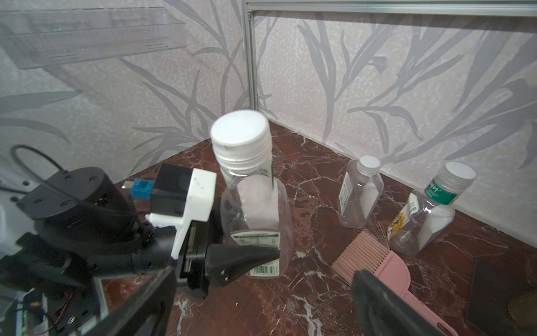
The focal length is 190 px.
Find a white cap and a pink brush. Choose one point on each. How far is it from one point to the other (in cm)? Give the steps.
White cap: pixel (368, 166), depth ≈ 37.0 cm
Pink brush: pixel (366, 254), depth ≈ 40.4 cm
Difference in the image plane ≈ 17.7 cm
Depth difference = 40.4 - 37.0 = 3.4 cm
Total distance = √(difference in the image plane² + depth difference²) = √(17.7² + 3.4²) = 18.0 cm
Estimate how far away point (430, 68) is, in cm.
43.8
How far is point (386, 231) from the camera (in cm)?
44.4
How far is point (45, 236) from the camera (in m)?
0.16
